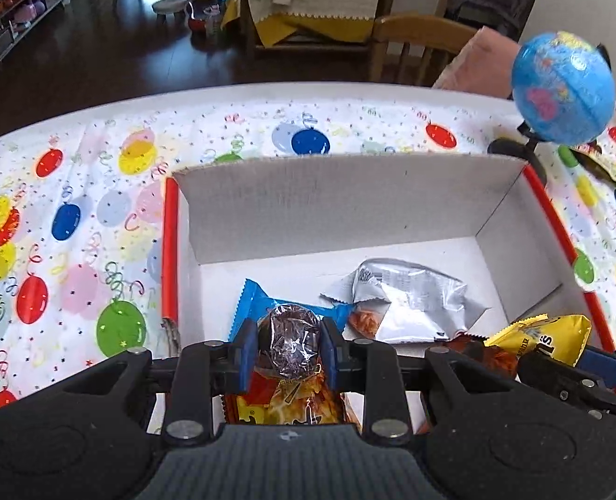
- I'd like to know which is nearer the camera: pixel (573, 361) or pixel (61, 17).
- Pixel (573, 361) and pixel (61, 17) differ in depth, and the closer of them is pixel (573, 361).
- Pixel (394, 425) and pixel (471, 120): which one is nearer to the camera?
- Checking pixel (394, 425) against pixel (471, 120), the one with less depth is pixel (394, 425).
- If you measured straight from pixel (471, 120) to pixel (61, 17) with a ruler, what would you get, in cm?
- The estimated distance from pixel (61, 17) to pixel (471, 120) is 403.3 centimetres.
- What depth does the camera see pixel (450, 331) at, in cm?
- As far as I can tell, pixel (450, 331) is 24.3 centimetres from the camera.
